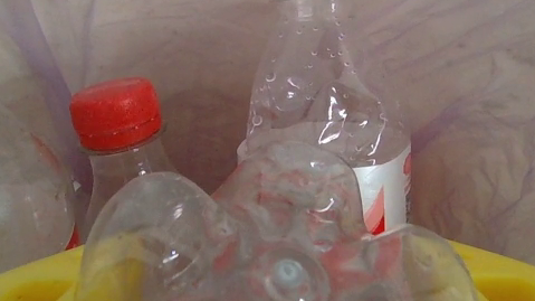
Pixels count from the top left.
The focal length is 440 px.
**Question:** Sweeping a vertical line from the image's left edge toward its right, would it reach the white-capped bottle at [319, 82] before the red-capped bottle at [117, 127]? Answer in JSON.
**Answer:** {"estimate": "no"}

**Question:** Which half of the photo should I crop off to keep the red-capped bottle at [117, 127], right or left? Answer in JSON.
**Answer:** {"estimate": "right"}

